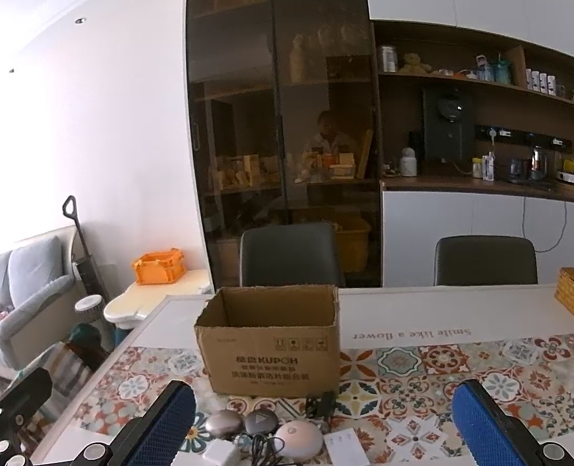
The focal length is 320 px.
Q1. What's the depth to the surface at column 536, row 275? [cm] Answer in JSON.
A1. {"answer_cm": 81.9}

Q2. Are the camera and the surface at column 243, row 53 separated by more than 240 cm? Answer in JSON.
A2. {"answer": false}

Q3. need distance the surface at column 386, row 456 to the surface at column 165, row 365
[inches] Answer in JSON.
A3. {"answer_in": 19.9}

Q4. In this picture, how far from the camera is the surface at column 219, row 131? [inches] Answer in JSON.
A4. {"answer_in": 57.8}

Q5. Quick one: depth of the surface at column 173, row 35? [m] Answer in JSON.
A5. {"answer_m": 1.667}

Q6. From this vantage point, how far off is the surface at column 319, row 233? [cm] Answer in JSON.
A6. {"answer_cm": 124.5}

